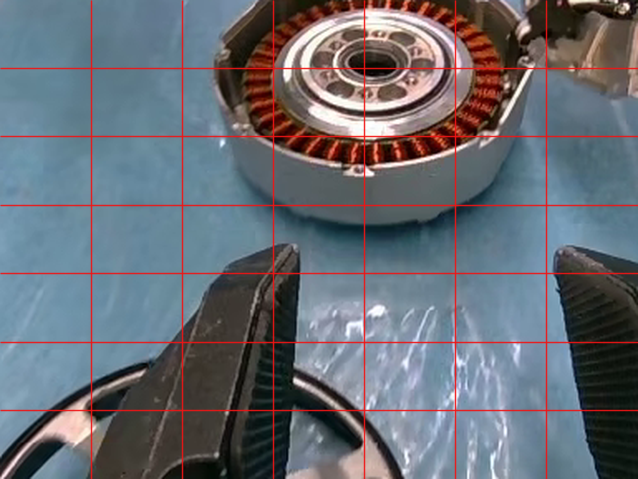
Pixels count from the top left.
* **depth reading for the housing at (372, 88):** 18.6cm.
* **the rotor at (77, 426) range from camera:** 13.6cm.
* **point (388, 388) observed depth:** 16.5cm.
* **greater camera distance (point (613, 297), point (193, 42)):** Point (193, 42).
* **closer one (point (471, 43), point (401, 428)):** Point (401, 428).
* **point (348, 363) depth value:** 17.0cm.
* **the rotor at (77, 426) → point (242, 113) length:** 9.7cm.
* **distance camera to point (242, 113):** 19.2cm.
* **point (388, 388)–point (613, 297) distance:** 9.1cm.
